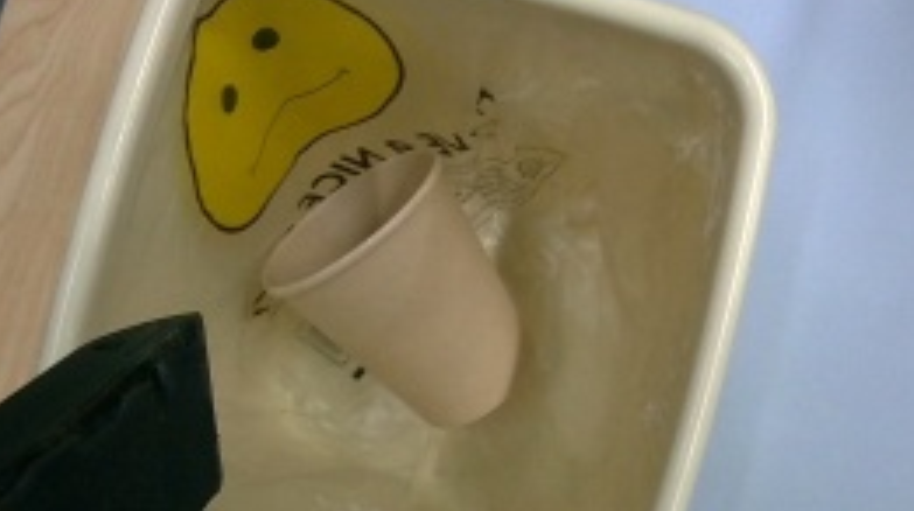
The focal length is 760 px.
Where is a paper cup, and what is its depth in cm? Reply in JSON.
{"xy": [397, 309], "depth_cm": 24.8}
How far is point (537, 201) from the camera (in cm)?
30.6
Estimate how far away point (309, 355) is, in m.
0.305
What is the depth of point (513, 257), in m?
0.320
